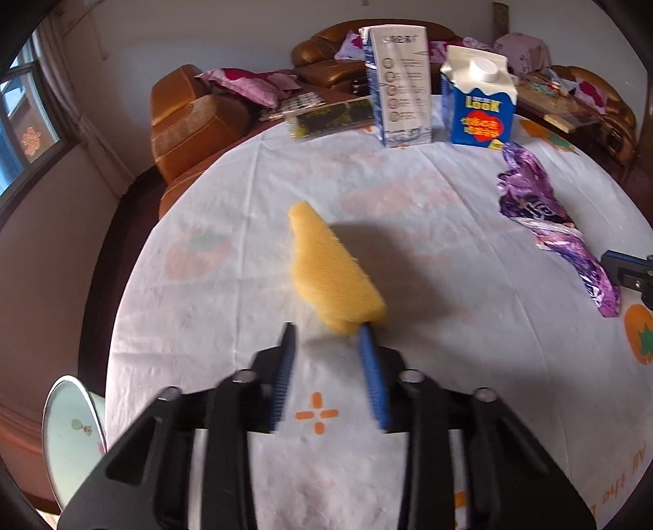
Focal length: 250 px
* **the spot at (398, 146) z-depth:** 9.0 inches
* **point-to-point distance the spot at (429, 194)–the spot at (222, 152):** 35.9 inches
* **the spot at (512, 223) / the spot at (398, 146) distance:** 5.4 inches
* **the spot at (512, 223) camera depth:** 5.8 inches
